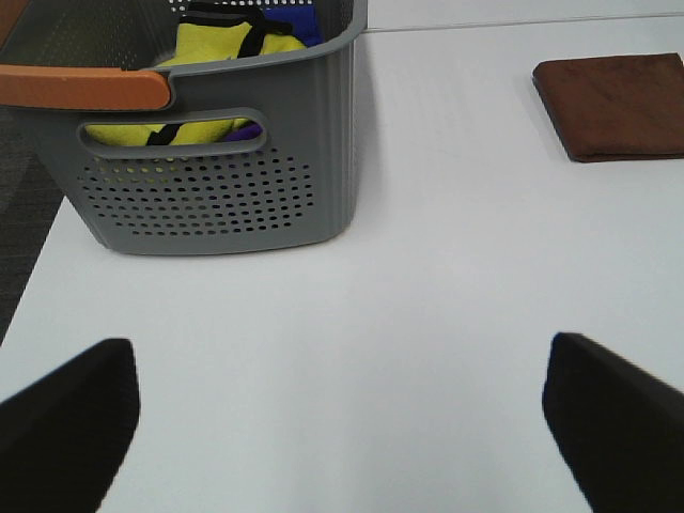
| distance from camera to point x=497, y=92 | 56.2 cm. |
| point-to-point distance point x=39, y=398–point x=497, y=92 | 54.9 cm. |
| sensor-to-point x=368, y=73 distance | 59.6 cm. |
